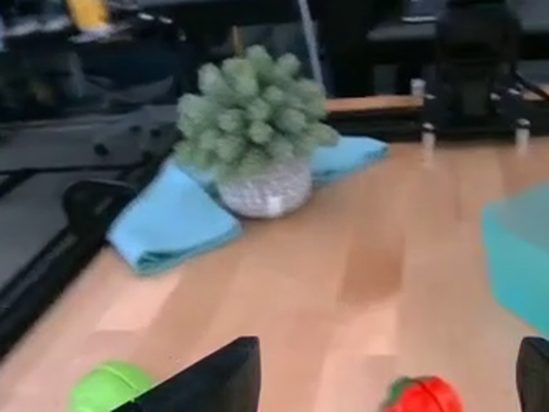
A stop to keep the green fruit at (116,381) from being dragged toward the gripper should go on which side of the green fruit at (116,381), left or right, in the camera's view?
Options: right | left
right
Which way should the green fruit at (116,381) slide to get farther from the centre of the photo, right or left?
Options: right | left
left
